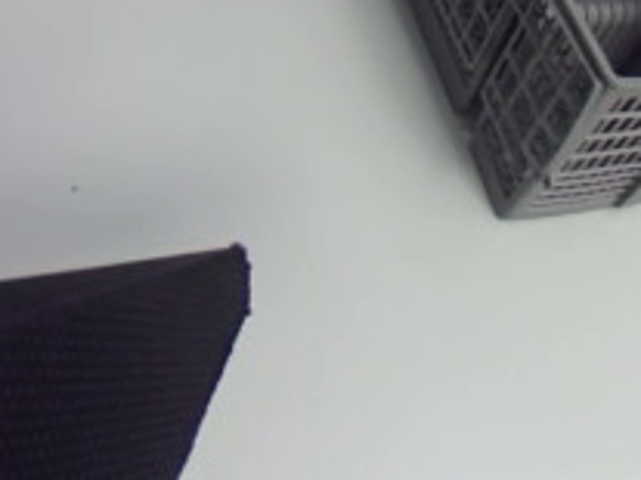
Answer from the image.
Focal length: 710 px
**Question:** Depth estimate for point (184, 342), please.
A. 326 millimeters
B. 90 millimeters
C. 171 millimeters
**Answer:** B

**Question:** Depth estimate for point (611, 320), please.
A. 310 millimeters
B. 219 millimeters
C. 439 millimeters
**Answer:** A

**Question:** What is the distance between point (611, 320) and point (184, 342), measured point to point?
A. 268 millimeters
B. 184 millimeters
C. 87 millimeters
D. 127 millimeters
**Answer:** A

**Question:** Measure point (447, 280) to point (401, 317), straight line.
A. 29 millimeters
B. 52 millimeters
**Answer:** A

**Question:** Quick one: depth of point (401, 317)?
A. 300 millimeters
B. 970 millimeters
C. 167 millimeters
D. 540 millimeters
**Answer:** A

